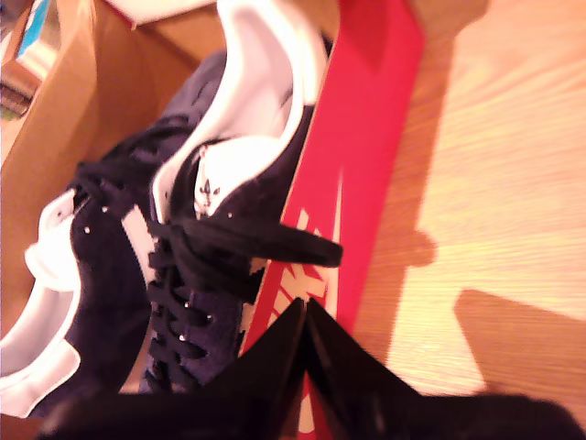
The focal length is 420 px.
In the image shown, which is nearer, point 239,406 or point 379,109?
point 239,406

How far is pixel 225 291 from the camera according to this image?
172mm

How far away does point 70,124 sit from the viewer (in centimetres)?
28.0

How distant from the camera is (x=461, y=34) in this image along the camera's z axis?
250 mm

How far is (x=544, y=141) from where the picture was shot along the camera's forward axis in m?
0.20

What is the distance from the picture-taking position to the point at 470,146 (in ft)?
0.72

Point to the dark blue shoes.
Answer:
[136,293]

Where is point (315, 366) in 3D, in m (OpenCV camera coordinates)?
(0.004, 0.036, 0.104)

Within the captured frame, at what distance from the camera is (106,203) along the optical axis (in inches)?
8.83

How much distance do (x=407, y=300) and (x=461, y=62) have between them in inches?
5.55

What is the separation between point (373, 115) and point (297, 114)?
53 millimetres

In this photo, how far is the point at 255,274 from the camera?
17.1 centimetres

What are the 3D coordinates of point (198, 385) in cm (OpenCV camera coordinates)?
(-4.3, 7.1, 18.0)

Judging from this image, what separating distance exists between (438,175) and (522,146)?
0.136 feet

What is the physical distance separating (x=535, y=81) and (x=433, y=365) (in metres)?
0.15

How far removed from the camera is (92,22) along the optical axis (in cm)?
28.7

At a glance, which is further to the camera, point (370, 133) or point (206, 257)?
point (370, 133)

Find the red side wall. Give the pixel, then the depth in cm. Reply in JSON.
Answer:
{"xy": [367, 137], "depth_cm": 21.7}

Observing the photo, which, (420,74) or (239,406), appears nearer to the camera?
(239,406)
